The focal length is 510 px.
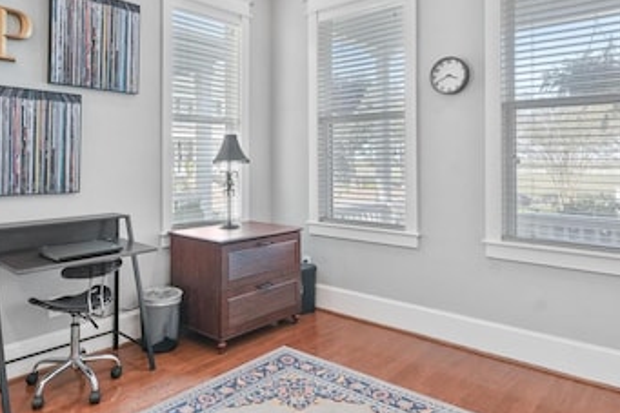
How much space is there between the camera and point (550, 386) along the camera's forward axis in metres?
2.96

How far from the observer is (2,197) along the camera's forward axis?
2.61m

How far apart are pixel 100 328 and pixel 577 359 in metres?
2.80

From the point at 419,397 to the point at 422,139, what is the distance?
167 centimetres

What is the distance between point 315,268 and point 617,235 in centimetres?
201

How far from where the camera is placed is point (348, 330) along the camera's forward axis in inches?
147

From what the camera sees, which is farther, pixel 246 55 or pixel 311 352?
pixel 246 55

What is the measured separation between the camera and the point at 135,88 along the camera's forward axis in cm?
318

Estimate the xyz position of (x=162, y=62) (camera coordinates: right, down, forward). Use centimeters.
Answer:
(-103, -101, 336)

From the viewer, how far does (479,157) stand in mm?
3328

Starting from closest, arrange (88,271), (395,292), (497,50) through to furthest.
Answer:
(88,271) < (497,50) < (395,292)

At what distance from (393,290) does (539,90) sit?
64.4 inches

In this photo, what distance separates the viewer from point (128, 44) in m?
3.11

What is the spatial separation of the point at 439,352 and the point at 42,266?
2.41m

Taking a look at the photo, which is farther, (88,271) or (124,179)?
(124,179)

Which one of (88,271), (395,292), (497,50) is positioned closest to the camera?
(88,271)

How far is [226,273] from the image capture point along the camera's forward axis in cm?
324

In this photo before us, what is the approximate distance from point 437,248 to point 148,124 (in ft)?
6.99

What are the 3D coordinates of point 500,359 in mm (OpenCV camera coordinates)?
(1129, 906, 3299)

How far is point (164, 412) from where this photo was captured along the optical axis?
2453 millimetres

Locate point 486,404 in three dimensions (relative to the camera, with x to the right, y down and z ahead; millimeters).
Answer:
(852, 967, 2713)

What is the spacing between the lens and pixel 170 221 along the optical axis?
3504 mm
